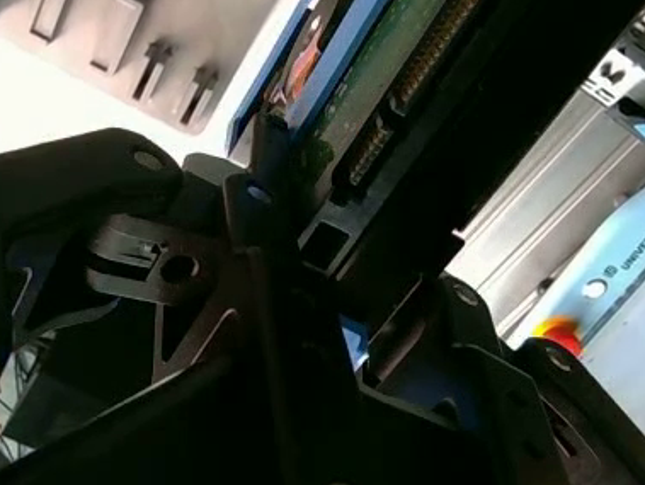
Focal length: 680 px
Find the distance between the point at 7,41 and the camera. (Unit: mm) around 447 mm
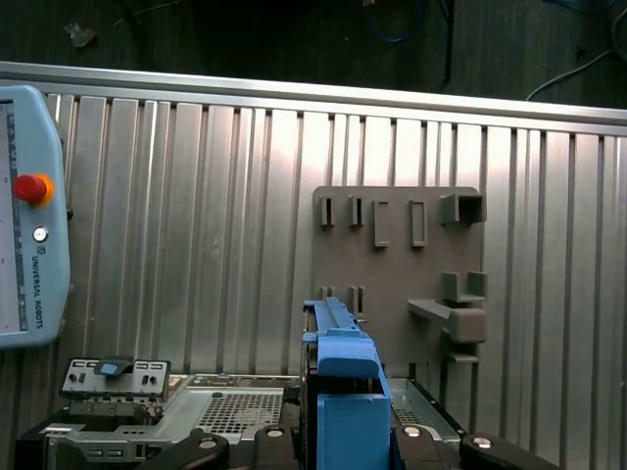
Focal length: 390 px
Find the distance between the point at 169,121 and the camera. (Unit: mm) around 482 mm
